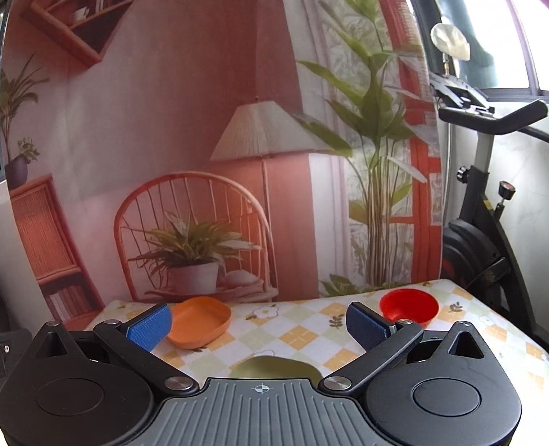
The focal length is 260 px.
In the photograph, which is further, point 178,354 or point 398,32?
point 398,32

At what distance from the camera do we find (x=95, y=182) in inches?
22.26

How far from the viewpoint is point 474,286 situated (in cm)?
62.8

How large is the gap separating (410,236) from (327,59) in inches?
20.47

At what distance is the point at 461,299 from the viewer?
48.6 cm

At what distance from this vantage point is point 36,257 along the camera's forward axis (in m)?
0.579

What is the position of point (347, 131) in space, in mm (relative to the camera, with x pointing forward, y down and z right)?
(622, -228, 181)

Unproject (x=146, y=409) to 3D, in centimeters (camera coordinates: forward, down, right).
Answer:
(4.1, 3.9, -2.6)

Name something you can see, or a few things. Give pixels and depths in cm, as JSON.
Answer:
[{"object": "exercise bike", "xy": [487, 242], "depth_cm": 60.5}, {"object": "green plate", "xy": [275, 366], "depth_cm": 38.6}]

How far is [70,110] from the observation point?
495 mm

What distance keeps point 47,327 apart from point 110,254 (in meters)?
0.690

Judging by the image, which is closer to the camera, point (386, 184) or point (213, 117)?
point (213, 117)

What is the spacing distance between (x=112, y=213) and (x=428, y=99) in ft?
2.976

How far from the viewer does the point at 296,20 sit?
523mm

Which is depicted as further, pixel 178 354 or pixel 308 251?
pixel 308 251

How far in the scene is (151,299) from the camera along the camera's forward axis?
715mm

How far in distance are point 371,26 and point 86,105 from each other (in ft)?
2.508

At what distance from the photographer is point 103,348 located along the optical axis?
0.230 feet
